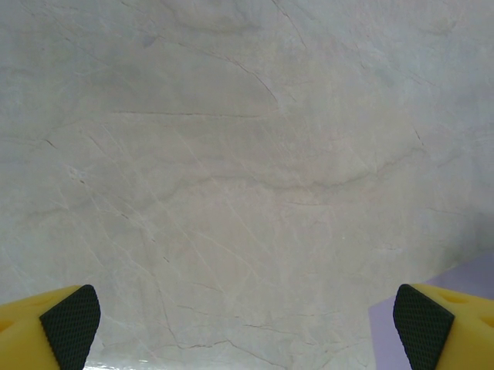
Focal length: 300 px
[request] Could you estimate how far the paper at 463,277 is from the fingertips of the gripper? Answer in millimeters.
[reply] My estimate: 341 mm.
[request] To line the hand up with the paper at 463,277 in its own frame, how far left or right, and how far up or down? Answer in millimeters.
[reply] Move the gripper 240 mm right and 161 mm down.
